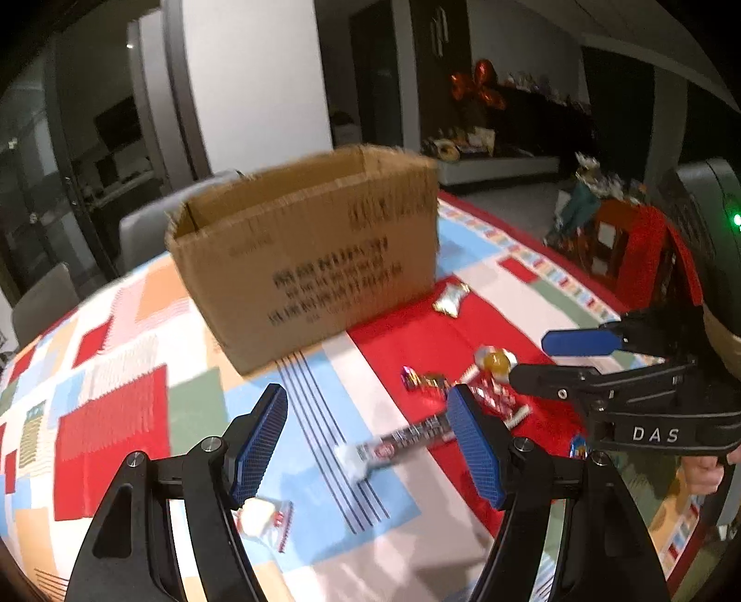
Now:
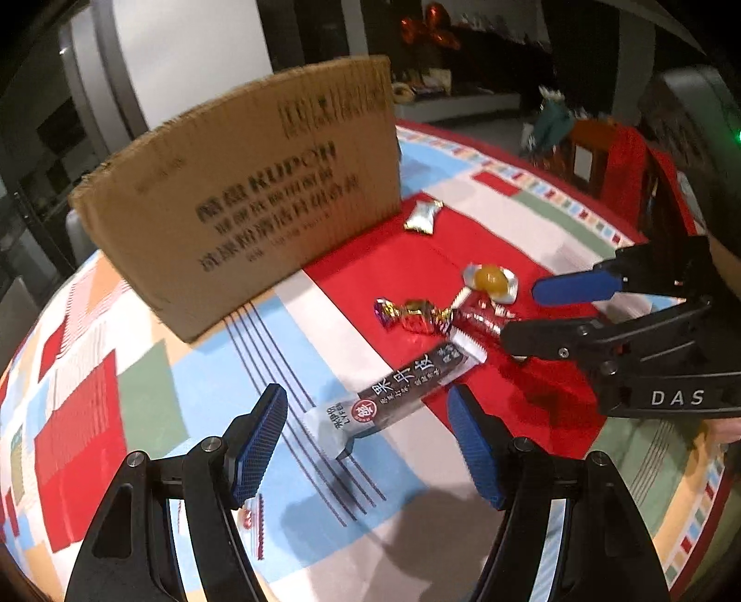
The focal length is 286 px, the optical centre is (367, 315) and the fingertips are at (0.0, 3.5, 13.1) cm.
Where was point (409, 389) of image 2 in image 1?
[420, 439]
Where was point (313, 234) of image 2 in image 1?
[360, 306]
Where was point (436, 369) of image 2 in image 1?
[442, 428]
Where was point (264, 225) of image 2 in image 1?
[323, 296]
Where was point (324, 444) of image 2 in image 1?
[350, 472]
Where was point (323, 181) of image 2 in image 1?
[374, 267]
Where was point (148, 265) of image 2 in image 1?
[227, 312]
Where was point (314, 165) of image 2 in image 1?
[370, 254]
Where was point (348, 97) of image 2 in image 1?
[403, 201]
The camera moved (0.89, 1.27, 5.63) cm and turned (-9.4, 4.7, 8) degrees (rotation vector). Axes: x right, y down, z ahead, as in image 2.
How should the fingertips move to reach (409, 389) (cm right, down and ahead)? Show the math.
Same point in image 1: (420, 439)
Lens distortion: too large to triangulate
Depth ≈ 15.1 cm
Right of the camera = (x - centre x) × depth / focal length = (409 - 367) × 15.1 / 286 = 2.2 cm
Down from the camera = (y - centre y) × depth / focal length = (389 - 315) × 15.1 / 286 = 3.9 cm
Offset = (right, down, depth) - fingertips = (2.2, 3.9, 15.1) - (0.0, 3.5, 13.1) = (2.2, 0.4, 2.0) cm
Is that point where the fingertips would close? no
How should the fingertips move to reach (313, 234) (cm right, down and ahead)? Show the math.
Same point in image 1: (360, 306)
Lens distortion: too large to triangulate
Depth ≈ 21.7 cm
Right of the camera ≈ -4.2 cm
Down from the camera ≈ -6.4 cm
Offset = (right, down, depth) - fingertips = (-4.2, -6.4, 21.7) - (0.0, 3.5, 13.1) = (-4.2, -9.9, 8.6) cm
Is that point where the fingertips would close? no
